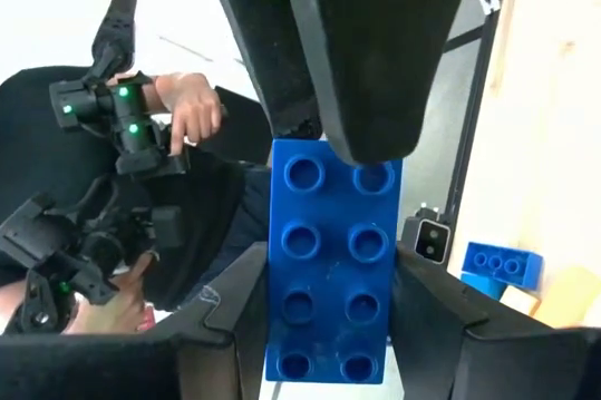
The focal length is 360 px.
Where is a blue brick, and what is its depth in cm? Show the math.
Location: (335, 200)
Endpoints: (269, 259), (394, 265)
Apparent span = √((394 − 269)² + (265 − 259)²) = 125 px
Real span ≈ 3.1 cm
Distance from the camera = focal length × real span / apparent span = 360 × 3.1 / 125 = 8.9 cm
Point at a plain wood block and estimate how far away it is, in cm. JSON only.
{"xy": [517, 295], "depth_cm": 32.0}
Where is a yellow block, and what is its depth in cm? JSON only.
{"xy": [572, 293], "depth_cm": 29.7}
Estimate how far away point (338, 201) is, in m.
0.091
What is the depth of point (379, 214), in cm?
9.2
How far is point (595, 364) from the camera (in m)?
0.037
